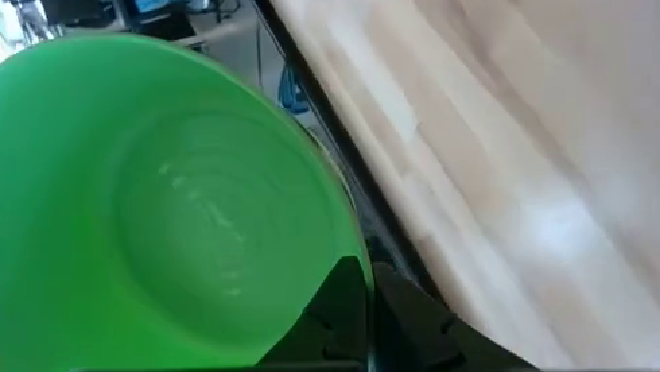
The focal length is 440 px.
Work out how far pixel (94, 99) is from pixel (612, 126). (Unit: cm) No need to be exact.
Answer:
22 cm or so.
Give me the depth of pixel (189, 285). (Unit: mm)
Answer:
152 mm from the camera.
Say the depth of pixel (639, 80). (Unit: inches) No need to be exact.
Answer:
The camera is 7 in from pixel (639, 80).
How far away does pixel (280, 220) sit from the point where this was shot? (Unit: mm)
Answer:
It's about 139 mm away.
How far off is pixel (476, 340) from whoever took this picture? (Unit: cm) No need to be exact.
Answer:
7 cm.
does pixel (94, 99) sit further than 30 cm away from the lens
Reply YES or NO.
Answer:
NO
